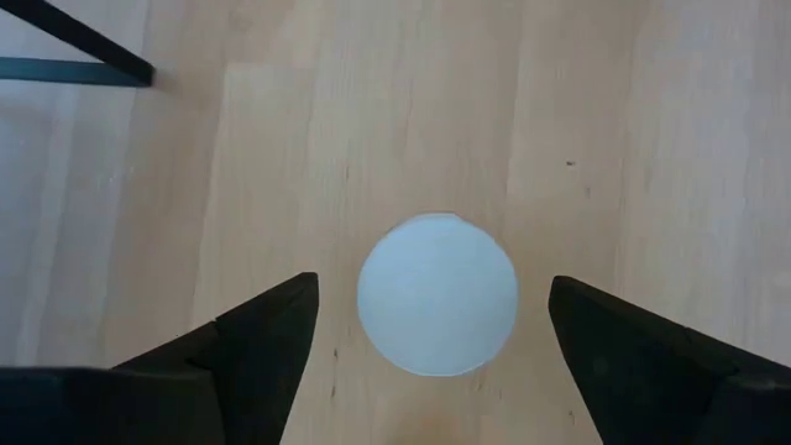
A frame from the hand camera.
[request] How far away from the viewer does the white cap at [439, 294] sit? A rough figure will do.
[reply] 11 centimetres
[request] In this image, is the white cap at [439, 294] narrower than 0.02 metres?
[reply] no
